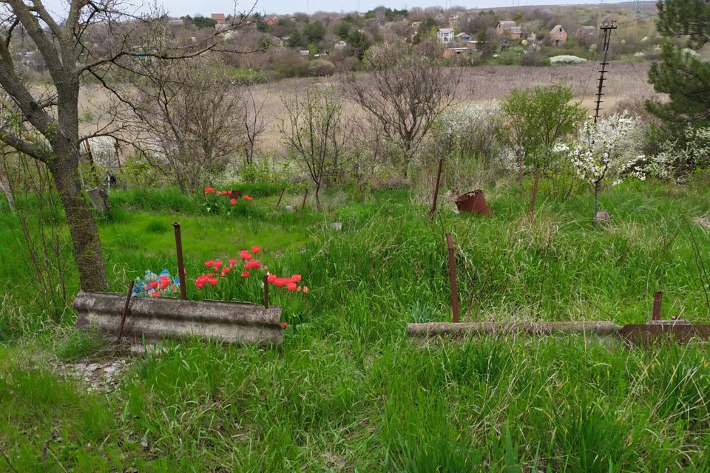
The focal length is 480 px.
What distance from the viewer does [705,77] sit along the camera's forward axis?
10.6 m

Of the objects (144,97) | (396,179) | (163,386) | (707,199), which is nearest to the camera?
(163,386)

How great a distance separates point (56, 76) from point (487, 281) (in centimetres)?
411

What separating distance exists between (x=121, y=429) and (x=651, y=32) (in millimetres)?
29987

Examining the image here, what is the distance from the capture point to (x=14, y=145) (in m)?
3.64

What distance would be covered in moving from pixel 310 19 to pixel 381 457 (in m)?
64.5

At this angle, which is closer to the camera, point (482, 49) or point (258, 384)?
point (258, 384)

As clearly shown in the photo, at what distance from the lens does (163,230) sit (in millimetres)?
6617

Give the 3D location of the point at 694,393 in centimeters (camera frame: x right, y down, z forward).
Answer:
(177, 82, 252)

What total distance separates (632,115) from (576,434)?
65.5 feet

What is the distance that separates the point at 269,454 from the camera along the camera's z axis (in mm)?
2484

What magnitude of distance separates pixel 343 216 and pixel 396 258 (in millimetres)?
2386

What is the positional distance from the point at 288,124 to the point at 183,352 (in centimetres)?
1991

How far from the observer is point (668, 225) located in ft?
21.0

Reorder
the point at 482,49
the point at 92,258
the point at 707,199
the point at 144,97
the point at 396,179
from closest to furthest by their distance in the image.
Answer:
1. the point at 92,258
2. the point at 707,199
3. the point at 144,97
4. the point at 396,179
5. the point at 482,49

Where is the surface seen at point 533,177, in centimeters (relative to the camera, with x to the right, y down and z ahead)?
(369, -121, 999)

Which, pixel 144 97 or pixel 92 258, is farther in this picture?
pixel 144 97

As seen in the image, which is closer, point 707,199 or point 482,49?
point 707,199

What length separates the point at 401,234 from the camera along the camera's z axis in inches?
204

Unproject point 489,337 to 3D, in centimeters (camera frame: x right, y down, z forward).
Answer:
(85, 64, 306)

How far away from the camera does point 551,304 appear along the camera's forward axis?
4250 mm

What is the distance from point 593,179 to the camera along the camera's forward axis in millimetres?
7926

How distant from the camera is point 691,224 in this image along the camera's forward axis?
6469 mm
